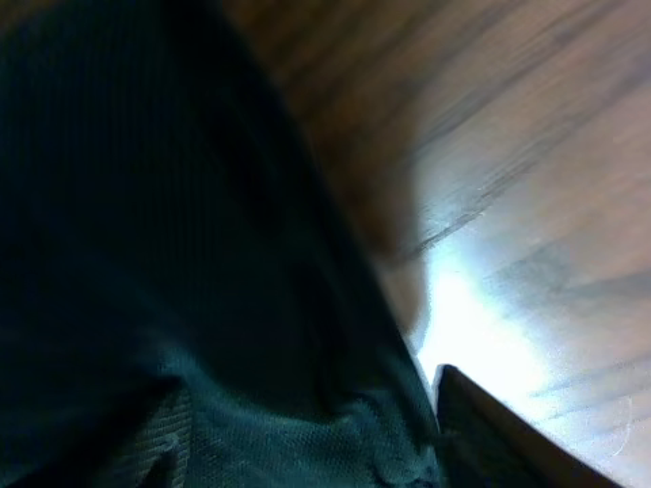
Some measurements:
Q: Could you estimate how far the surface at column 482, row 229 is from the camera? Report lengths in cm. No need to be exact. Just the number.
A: 9
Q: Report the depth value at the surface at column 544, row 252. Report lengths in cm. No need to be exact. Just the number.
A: 9
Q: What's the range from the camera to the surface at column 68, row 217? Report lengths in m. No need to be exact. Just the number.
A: 0.07
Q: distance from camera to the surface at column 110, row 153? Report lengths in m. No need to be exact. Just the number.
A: 0.06
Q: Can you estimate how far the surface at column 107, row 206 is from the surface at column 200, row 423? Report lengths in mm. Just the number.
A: 56
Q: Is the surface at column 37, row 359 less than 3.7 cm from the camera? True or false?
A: false
